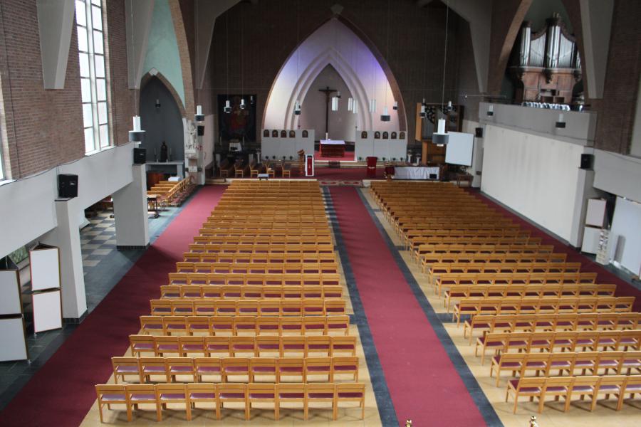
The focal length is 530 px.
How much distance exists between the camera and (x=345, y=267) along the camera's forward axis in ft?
47.6

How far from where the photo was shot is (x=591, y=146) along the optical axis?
16.3 m

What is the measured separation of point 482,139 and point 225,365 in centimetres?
2041

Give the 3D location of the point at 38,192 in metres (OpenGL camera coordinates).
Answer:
(-5.23, 0.39, -9.89)

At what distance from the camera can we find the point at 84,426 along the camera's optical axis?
759 cm

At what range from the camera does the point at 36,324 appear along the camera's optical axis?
10.5 meters

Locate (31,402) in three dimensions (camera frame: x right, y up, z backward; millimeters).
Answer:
(-4495, -2943, -8289)

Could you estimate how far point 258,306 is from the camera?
10227 mm

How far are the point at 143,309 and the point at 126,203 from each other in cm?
473

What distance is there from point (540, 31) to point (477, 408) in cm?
1884

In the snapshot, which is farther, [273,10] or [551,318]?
[273,10]

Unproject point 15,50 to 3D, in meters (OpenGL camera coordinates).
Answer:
(-5.19, 2.77, -9.06)

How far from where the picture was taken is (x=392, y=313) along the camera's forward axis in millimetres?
11555

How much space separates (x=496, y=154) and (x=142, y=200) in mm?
15349

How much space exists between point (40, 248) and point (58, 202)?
0.96 m

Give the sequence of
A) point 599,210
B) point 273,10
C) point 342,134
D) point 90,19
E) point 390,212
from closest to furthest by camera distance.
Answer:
point 90,19
point 599,210
point 390,212
point 273,10
point 342,134

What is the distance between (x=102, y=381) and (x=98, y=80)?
7.73 metres

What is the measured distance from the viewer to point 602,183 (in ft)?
51.8

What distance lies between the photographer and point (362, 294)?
41.4ft

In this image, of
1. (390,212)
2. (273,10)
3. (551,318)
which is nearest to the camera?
(551,318)

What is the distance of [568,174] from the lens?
17.3 m

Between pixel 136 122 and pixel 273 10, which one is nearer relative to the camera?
pixel 136 122

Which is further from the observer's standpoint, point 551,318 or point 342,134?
point 342,134
